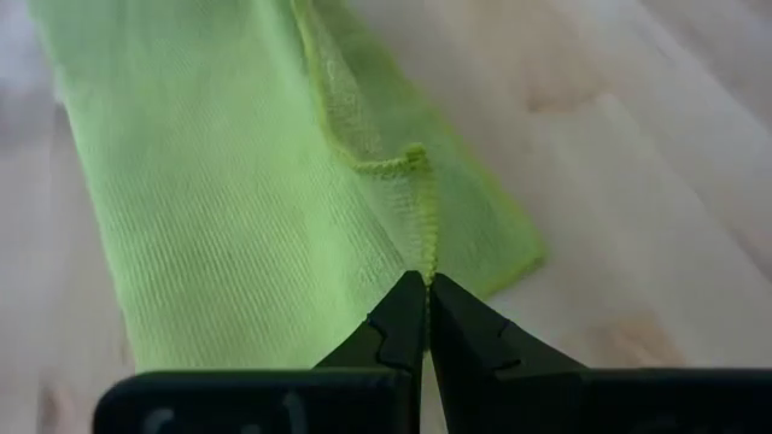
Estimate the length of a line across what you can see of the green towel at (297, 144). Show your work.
True size: about 15.4 cm
Edges: (94, 205), (430, 106)
Size in pixels = sqrt((430 - 94)^2 + (205 - 106)^2) = 350 px
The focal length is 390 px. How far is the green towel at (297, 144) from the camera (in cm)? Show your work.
Depth = focal length * true size / size in pixels = 390 * 15.4 / 350 = 17.2 cm
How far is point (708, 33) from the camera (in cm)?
19.9
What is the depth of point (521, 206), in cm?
16.4
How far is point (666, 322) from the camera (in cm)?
14.1
